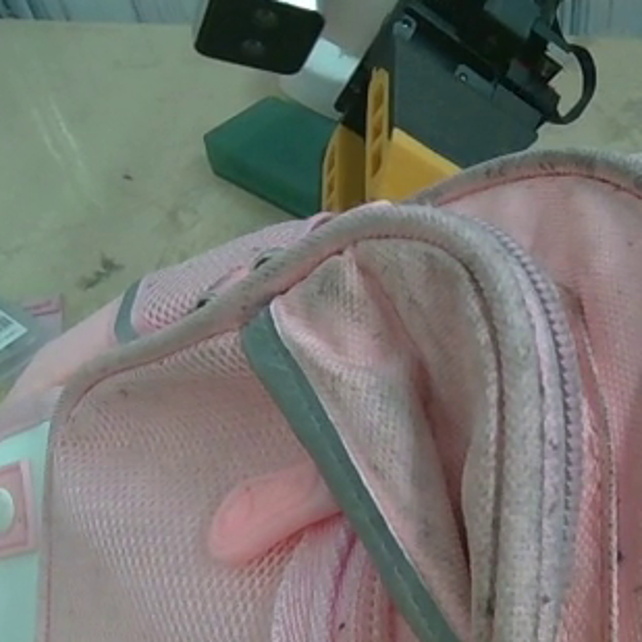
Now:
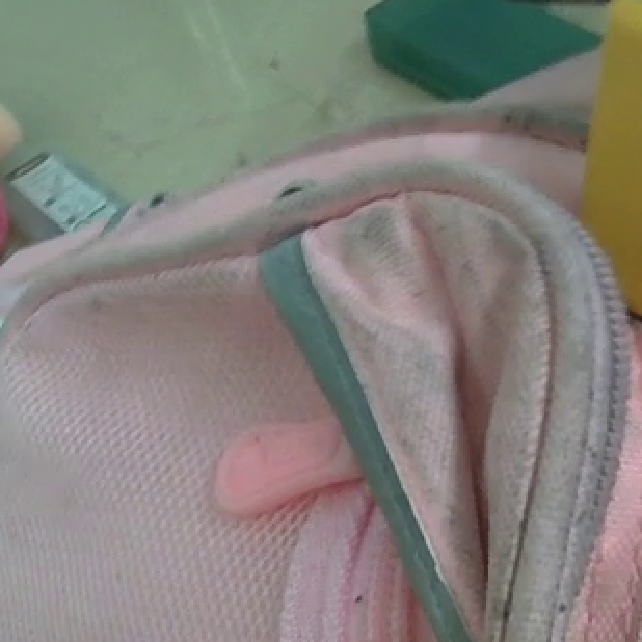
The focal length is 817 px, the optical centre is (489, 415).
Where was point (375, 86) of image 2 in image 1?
[215, 194]
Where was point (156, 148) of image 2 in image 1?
[25, 251]
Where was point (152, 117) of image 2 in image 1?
[20, 224]
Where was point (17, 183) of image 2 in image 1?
out of view
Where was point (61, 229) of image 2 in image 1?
out of view
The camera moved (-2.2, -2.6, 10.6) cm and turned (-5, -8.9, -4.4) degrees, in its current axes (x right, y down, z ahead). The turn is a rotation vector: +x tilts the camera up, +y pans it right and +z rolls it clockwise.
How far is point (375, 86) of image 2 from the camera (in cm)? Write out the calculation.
In image 1: (215, 194)
Lens distortion: small
With the camera's turn undone = (215, 194) rotated by (5, 8.9, 4.4) degrees = (365, 110)
Disparity in y = 110 − 86 = 24 px
Pixels from centre = 110 − 415 = -305 px
Depth = (focal length × move down − pixels from centre × move ahead) / disparity = (817 × (-2.6) − (-305) × 10.6) / 24 = (-2124.2 − (-3233)) / 24 = 1108.8 / 24 = 46.2 cm
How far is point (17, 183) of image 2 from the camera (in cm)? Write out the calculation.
In image 1: out of view, so can't triangulate
Depth by eye ≈ 42.5 cm
